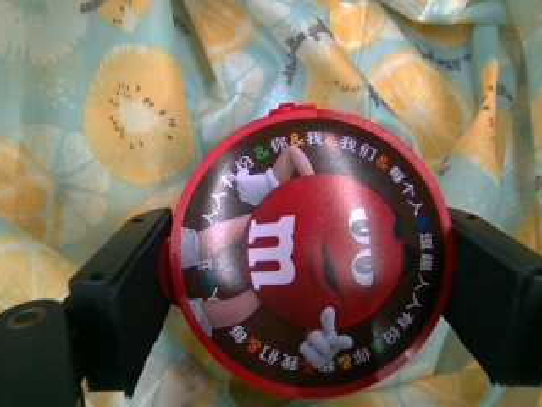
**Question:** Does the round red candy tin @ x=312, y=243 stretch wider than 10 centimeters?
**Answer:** no

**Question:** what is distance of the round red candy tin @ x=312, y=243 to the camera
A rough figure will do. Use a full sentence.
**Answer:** In camera coordinates, the round red candy tin @ x=312, y=243 has a depth of 0.08 meters.

